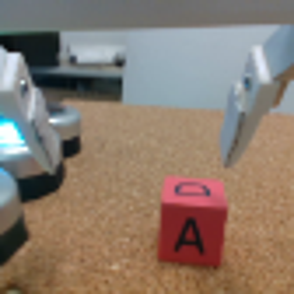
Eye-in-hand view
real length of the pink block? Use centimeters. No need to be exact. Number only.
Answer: 4
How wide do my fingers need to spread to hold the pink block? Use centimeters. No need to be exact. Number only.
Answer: 3
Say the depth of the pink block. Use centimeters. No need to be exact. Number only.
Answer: 18
